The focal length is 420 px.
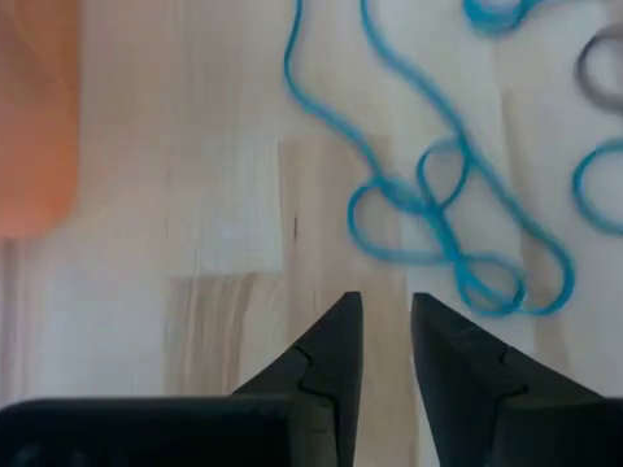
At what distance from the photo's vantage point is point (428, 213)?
0.15 meters

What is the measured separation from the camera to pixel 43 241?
6.39 inches

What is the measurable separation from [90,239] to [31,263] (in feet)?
0.07

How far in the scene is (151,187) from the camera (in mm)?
163

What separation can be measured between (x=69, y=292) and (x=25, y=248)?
0.078ft

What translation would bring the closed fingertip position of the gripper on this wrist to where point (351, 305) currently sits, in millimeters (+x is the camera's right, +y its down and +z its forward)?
(-11, -4, -13)

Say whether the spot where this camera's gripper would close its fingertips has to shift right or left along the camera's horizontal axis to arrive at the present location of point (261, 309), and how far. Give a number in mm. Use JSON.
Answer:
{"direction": "left", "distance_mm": 38}

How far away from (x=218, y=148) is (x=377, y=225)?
66mm

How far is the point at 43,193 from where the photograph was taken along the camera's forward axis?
148mm

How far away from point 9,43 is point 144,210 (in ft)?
0.21

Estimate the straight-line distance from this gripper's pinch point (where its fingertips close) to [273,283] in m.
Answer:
0.06

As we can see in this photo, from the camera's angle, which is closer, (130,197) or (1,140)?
(1,140)

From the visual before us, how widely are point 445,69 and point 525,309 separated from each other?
0.316ft

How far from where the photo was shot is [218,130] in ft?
0.54

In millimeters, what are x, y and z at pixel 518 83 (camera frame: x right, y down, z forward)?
(81, -59, 157)

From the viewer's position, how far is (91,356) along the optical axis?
0.506 feet

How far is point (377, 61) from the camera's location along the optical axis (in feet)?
0.54

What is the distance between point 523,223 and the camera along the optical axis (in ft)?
0.49

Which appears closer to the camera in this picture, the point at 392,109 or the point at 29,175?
the point at 29,175

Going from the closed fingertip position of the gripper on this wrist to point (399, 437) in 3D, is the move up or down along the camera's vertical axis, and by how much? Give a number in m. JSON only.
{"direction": "down", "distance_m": 0.050}

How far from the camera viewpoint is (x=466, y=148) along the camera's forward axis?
15.5 cm

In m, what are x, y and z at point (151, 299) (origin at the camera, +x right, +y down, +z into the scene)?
(-0.057, 0.024, 0.156)

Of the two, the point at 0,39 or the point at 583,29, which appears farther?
the point at 583,29

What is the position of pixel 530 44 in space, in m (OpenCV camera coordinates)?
(0.087, -0.075, 0.159)

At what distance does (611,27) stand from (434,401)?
0.17m
